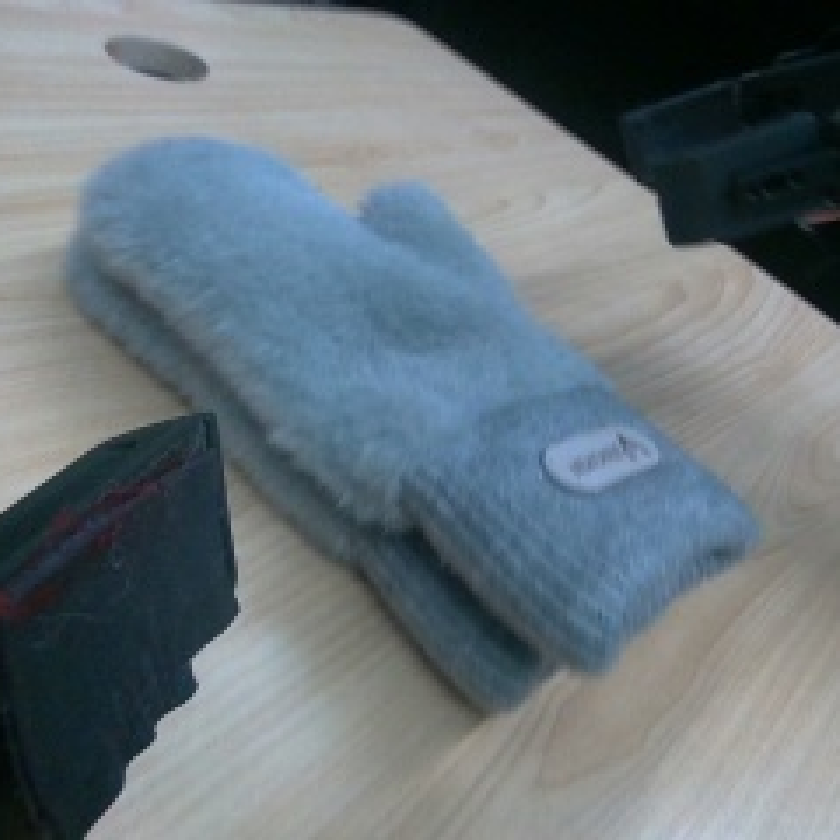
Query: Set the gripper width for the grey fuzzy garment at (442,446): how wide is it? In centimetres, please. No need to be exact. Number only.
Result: 11
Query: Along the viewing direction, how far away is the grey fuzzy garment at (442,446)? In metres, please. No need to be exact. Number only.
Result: 0.20
